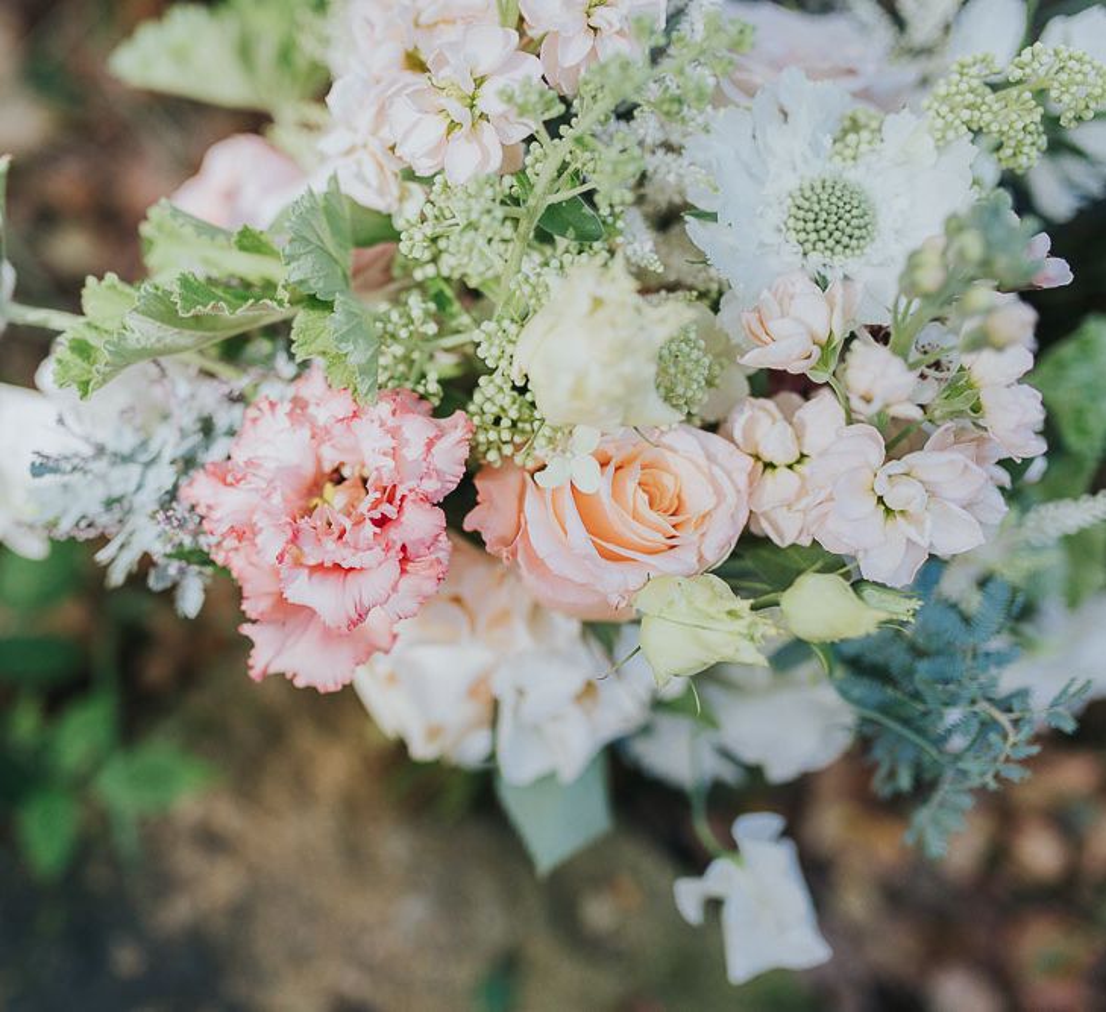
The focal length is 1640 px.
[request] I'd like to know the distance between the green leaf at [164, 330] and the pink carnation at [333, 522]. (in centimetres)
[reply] 6.3 cm
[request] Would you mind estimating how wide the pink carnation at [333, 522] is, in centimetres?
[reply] 6.8 cm
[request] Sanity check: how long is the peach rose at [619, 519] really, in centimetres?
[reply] 6.2 cm
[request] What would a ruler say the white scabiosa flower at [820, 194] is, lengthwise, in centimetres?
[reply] 6.7 cm
